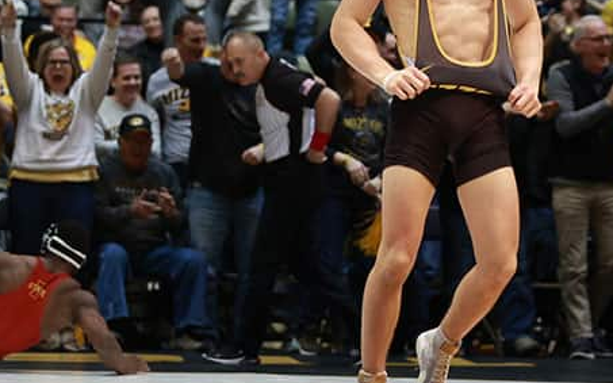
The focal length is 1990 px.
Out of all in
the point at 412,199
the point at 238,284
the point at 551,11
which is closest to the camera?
the point at 412,199

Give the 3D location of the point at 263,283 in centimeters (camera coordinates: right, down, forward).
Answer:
(-24, 50, 1093)

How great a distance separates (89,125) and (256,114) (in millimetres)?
958

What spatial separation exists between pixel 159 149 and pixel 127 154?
0.69 metres

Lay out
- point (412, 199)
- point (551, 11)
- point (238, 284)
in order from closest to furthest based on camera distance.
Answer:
point (412, 199) → point (238, 284) → point (551, 11)

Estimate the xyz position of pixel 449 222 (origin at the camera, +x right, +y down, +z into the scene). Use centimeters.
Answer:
(85, 19, 1184)

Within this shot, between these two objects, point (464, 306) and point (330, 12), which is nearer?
point (464, 306)

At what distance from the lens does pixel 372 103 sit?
11999 millimetres

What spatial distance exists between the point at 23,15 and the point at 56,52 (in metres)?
2.81

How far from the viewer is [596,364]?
11210mm

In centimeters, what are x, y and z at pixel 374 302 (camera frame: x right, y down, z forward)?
(22, 36, 651)

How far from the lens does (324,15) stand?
53.4ft

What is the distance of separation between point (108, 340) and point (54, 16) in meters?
4.28

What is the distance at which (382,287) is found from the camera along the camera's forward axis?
6444 millimetres

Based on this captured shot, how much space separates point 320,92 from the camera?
10823 millimetres

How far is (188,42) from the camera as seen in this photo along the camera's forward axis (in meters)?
12.6

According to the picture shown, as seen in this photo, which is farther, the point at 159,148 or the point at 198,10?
the point at 198,10

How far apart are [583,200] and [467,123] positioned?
5.67 metres

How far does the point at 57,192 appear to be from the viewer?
37.3ft

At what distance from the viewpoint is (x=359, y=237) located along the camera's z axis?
11955mm

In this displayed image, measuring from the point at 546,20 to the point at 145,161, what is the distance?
9.50 feet

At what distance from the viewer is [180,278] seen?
38.4 ft
